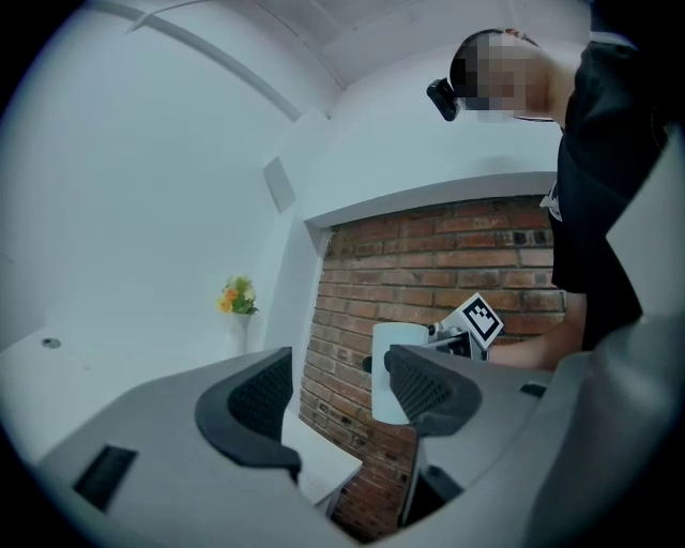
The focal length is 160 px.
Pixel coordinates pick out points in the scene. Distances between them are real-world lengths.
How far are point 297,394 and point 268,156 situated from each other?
110.6 centimetres

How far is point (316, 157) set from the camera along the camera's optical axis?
72.3 centimetres

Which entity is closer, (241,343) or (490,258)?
(490,258)

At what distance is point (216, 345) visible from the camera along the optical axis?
19.18 inches

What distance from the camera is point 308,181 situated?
682 millimetres

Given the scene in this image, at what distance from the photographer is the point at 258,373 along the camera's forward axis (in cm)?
5.5

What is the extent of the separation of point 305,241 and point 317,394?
24.75 inches

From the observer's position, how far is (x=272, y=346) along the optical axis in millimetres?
544

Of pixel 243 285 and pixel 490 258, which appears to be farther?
pixel 243 285

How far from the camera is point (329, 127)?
2.650ft

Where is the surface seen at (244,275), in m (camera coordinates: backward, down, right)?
(-0.590, 0.012, -0.385)

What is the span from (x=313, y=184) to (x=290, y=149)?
22.6 centimetres

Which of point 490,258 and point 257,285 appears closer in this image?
point 490,258

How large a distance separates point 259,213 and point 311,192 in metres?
0.250

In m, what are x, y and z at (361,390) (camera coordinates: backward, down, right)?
(-0.451, 0.378, 0.065)

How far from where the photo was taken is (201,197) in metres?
0.457

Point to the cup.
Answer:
(385,401)

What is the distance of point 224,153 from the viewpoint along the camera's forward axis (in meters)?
0.495
